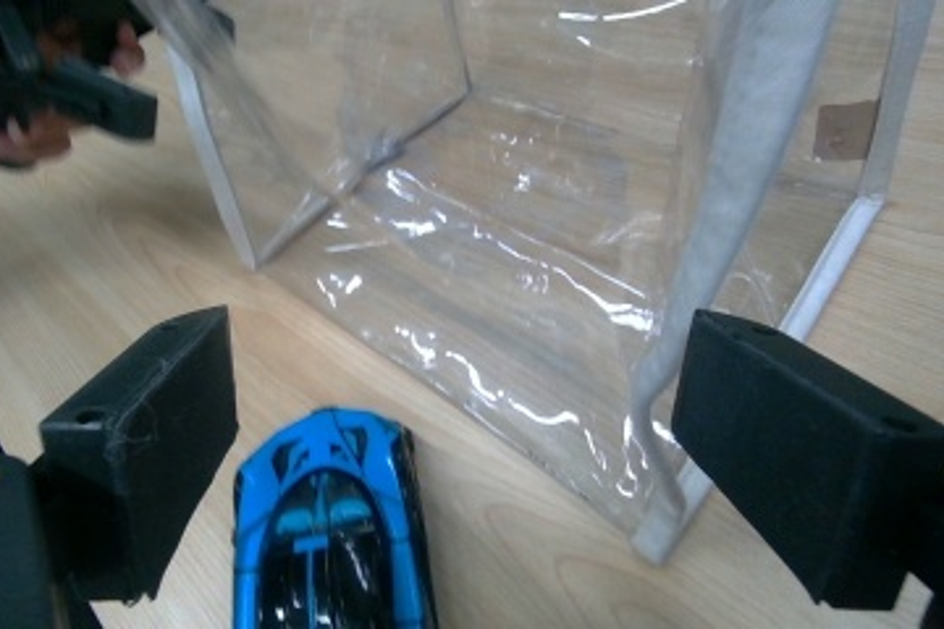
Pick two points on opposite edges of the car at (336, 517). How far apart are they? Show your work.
Real size ≈ 6.6 cm
Edges: (234, 517), (420, 517)
Apparent size = 420 - 234 = 186 px
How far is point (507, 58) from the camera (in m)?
0.413
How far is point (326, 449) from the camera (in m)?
0.215
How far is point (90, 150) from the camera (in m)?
0.467
